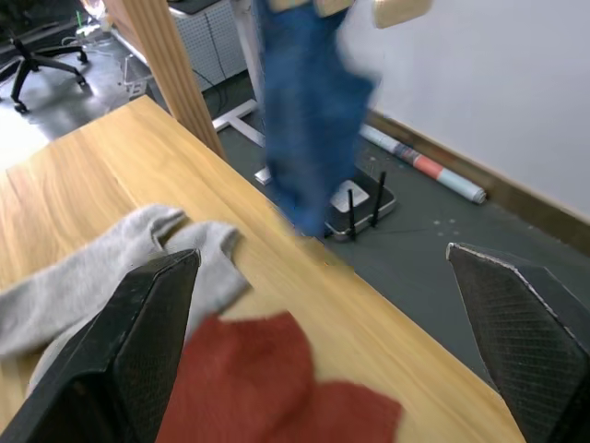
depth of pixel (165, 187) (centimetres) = 39
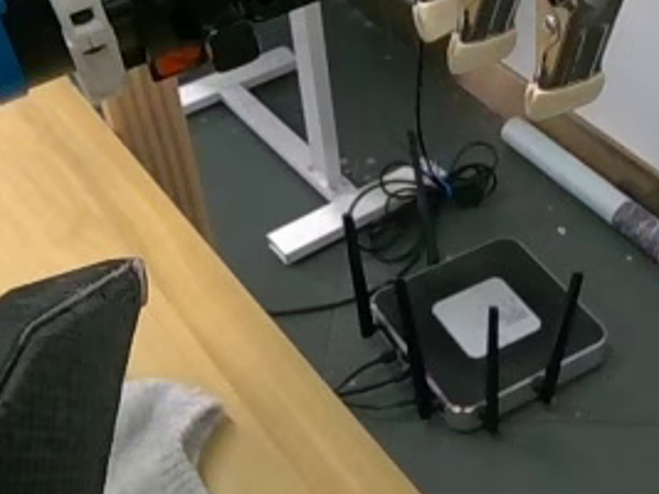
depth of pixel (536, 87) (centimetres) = 23
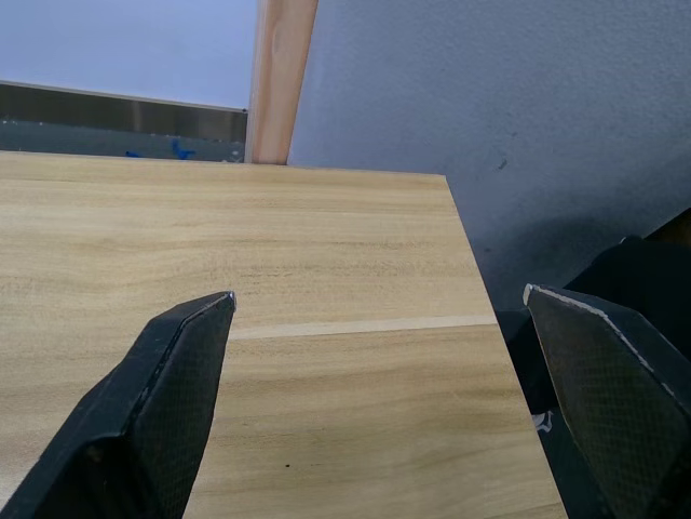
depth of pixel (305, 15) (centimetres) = 18
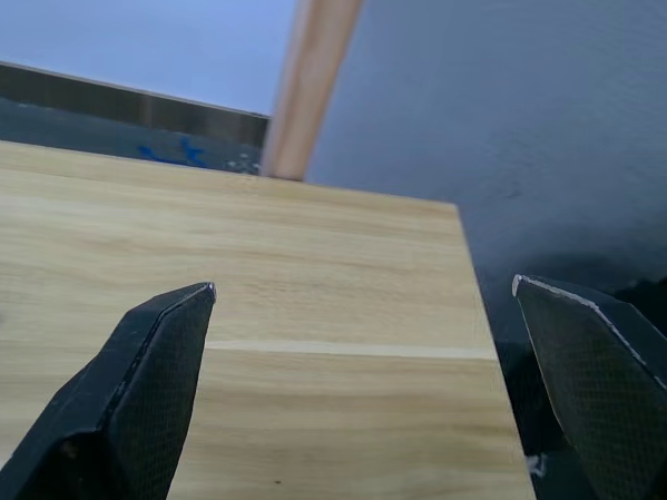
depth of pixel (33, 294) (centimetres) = 17
